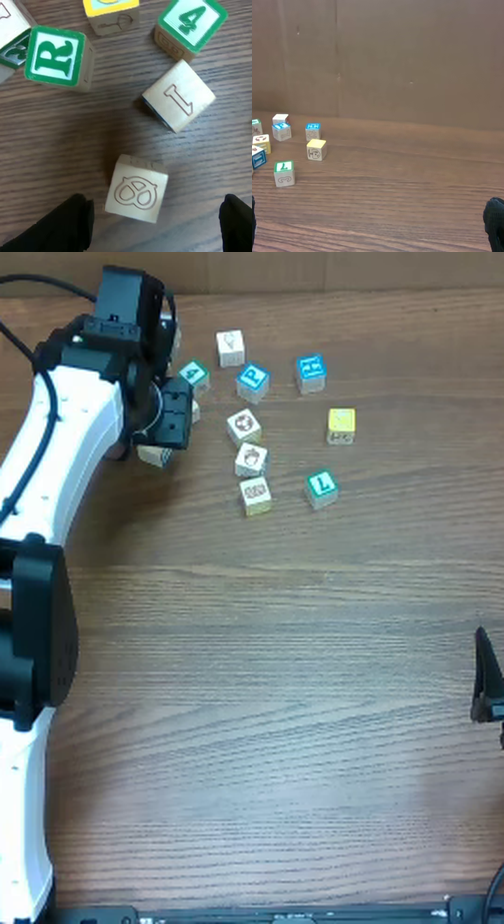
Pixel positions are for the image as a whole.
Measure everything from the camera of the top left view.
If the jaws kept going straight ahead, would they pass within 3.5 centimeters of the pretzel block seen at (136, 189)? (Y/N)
Y
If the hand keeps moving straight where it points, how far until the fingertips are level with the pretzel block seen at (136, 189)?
27 millimeters from the fingertips.
